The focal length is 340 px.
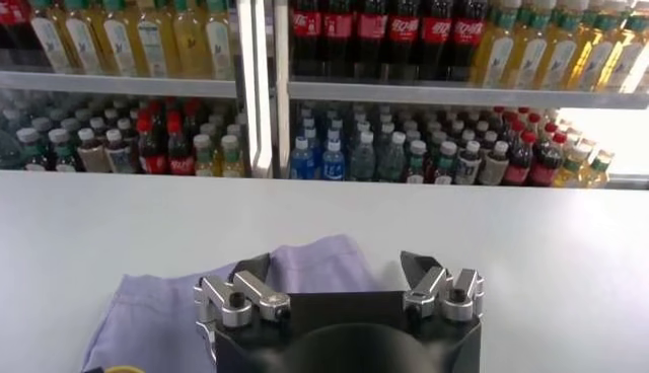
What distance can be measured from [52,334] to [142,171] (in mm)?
797

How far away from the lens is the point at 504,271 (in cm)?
22.8

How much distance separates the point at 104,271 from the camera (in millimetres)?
211

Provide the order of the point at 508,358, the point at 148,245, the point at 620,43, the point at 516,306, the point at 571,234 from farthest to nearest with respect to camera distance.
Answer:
the point at 620,43, the point at 571,234, the point at 148,245, the point at 516,306, the point at 508,358

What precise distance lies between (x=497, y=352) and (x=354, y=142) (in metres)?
0.721

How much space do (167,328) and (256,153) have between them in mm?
565

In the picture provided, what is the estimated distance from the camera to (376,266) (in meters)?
0.226

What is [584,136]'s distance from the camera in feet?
3.044

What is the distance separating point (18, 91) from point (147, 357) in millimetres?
1165

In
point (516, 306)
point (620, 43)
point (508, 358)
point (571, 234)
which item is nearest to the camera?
point (508, 358)

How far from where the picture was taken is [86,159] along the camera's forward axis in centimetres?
84.0

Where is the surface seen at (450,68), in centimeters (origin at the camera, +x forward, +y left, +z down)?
(77.1, -28.2, -28.1)

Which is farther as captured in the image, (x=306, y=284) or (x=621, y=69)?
(x=621, y=69)

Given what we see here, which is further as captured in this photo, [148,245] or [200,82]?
[200,82]

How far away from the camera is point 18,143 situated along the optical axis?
2.828 feet

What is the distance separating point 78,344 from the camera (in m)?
0.173

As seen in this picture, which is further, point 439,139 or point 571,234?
point 439,139

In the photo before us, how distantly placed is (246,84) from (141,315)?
1.754 feet

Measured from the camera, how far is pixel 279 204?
10.84 inches

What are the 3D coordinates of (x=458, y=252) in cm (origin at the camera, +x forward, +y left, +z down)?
(24.0, -9.3, 4.5)

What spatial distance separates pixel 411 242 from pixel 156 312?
0.171 m

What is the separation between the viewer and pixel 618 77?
77.1 centimetres

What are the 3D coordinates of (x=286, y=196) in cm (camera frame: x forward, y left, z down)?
(28.5, 3.6, 0.5)
